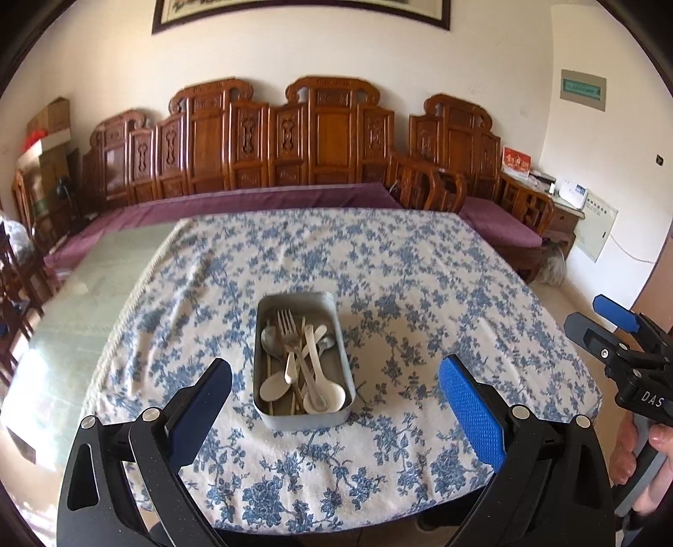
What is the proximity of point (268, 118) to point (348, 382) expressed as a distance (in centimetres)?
140.0

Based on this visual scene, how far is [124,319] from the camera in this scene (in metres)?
0.403

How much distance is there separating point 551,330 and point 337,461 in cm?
54.0

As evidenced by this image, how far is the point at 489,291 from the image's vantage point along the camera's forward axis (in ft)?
1.775

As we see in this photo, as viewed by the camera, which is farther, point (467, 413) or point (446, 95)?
point (446, 95)

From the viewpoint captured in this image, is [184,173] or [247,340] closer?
[247,340]

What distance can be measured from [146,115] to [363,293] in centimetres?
170.2

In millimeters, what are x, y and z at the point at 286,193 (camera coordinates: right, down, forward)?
(-252, -469, 1236)

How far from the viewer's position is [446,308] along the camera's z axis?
0.491 metres

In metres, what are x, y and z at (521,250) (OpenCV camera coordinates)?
(0.945, -0.183, 1.065)

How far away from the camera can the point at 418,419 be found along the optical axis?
31.3cm

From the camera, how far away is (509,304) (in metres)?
0.509

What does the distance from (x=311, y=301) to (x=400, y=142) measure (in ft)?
4.516

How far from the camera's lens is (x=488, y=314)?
48.0cm

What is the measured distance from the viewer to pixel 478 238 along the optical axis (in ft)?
2.484

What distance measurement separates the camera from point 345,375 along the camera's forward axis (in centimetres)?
35.3

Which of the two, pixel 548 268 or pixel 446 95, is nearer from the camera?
pixel 446 95
